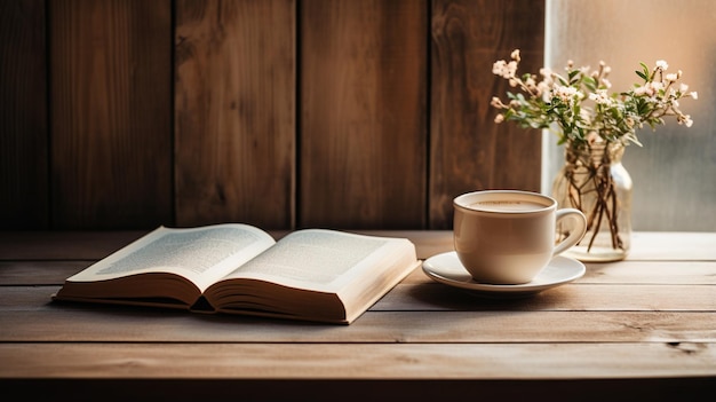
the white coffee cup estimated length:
0.12m
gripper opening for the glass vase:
0.07m
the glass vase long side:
0.12m
